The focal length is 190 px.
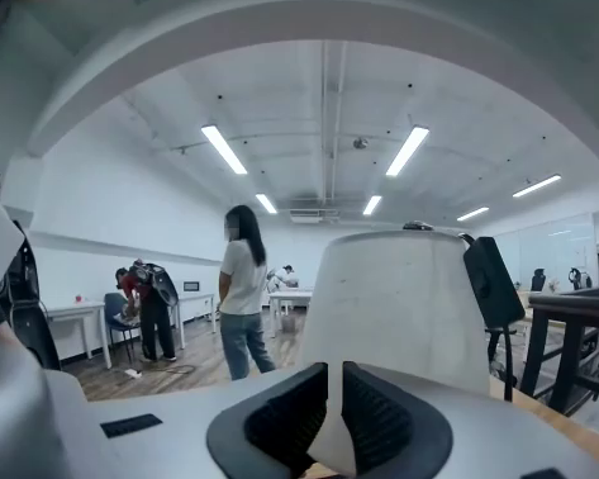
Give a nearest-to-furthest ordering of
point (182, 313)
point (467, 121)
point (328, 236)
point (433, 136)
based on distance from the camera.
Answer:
point (467, 121) → point (433, 136) → point (182, 313) → point (328, 236)

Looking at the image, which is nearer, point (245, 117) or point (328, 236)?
point (245, 117)

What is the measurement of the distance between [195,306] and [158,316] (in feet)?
8.61

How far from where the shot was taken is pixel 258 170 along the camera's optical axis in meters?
4.63

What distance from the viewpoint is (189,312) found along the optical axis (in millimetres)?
4337

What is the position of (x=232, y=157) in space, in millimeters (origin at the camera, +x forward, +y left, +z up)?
(3132, 1130, 1362)

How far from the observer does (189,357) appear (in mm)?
2356

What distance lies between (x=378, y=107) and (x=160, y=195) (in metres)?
4.23

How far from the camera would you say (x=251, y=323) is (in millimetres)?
1349

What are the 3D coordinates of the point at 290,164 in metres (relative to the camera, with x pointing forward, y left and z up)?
(4.382, 0.230, 1.732)

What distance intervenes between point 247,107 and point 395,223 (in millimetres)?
5053

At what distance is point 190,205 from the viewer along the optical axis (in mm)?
4491

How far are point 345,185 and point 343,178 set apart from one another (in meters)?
0.41

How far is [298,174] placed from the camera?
15.752ft

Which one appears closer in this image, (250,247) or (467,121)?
(250,247)

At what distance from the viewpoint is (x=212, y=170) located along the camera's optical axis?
4469 mm

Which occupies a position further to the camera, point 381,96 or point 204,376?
point 381,96

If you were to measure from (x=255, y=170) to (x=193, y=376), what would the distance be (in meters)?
4.28

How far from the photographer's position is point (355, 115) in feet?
9.66

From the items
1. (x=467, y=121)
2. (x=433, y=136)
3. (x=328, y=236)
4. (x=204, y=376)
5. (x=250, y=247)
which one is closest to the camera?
(x=250, y=247)

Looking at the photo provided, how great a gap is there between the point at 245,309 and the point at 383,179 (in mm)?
4833

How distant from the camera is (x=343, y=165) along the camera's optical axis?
442.8 centimetres

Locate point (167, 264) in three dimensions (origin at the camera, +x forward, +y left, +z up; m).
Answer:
(3.825, 2.849, -0.450)
